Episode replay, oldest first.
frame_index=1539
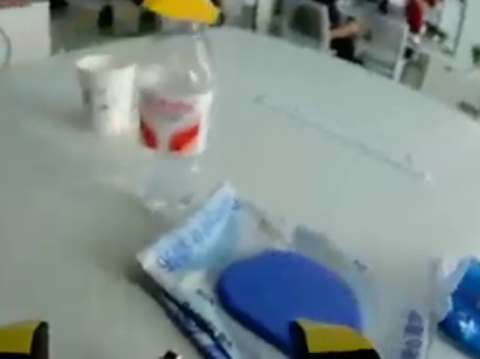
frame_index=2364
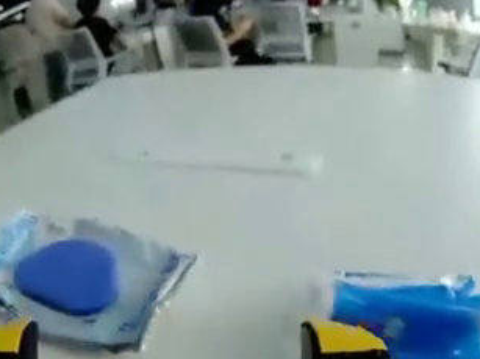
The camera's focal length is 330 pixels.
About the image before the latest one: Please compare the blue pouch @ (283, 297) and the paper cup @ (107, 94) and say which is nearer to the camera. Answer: blue pouch
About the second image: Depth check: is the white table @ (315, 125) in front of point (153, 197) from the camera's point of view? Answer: nope
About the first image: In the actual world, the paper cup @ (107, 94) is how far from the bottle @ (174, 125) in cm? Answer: 16.9
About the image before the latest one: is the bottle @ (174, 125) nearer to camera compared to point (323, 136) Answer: yep
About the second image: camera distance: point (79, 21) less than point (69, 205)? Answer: nope
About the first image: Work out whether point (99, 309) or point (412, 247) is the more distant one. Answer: point (412, 247)
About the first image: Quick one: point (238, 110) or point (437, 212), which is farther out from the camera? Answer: point (238, 110)
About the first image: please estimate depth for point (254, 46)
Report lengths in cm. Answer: 91.5
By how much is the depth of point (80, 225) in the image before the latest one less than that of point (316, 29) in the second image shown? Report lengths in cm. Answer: 256.1
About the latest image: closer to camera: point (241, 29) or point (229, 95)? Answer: point (229, 95)
